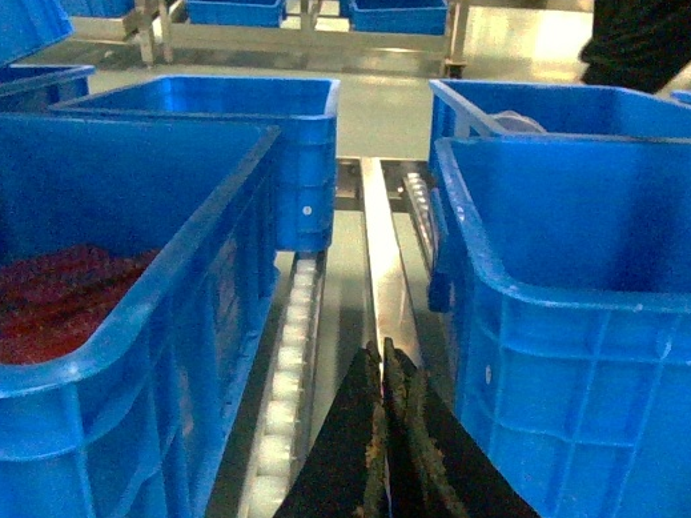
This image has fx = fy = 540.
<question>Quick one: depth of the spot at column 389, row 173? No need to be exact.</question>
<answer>100 cm.</answer>
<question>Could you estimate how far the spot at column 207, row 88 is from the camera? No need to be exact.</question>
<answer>95 cm.</answer>
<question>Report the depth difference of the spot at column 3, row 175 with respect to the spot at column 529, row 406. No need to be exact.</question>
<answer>31 cm.</answer>
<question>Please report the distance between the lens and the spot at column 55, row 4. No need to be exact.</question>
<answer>86 cm.</answer>
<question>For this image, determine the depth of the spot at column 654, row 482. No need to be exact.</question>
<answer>26 cm.</answer>
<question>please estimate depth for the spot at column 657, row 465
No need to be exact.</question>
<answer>26 cm.</answer>
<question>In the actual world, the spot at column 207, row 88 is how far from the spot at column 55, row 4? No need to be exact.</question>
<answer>27 cm.</answer>
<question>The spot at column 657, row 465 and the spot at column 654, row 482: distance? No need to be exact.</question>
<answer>1 cm.</answer>
